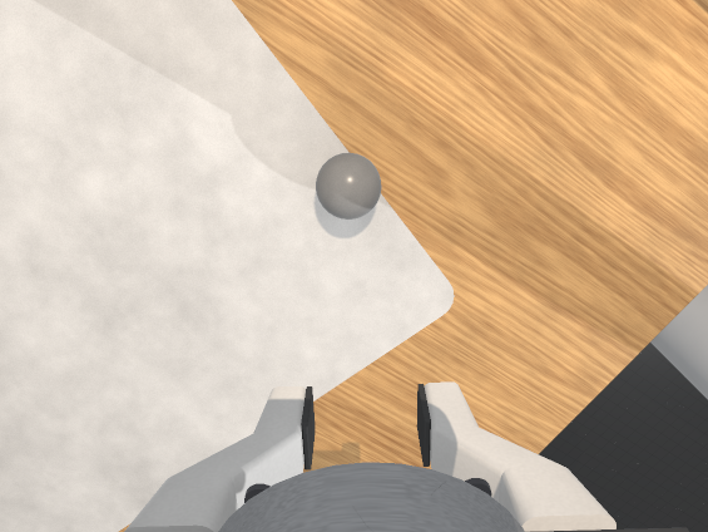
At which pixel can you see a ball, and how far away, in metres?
[348,186], 0.310 metres

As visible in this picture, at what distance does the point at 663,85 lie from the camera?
32.6 centimetres

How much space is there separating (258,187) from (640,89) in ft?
0.795

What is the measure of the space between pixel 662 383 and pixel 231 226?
1.414 m

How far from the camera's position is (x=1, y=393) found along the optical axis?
0.411 meters

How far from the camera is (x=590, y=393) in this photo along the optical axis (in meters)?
0.407

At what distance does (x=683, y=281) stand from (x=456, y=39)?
0.227 meters

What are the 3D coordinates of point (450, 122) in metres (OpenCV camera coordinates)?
(0.059, -0.088, 0.336)

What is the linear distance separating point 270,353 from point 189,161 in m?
0.145

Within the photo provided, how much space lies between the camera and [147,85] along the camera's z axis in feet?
1.081

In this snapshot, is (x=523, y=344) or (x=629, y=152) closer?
(x=629, y=152)

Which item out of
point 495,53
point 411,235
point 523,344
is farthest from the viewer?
point 523,344

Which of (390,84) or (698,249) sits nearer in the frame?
(390,84)

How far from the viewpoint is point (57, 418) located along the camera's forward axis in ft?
1.374

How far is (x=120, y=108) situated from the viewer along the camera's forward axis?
33.4cm

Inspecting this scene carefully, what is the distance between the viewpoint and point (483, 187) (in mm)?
350

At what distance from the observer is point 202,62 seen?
0.324 meters

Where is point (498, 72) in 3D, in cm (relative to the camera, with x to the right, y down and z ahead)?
(8.6, -11.5, 32.5)
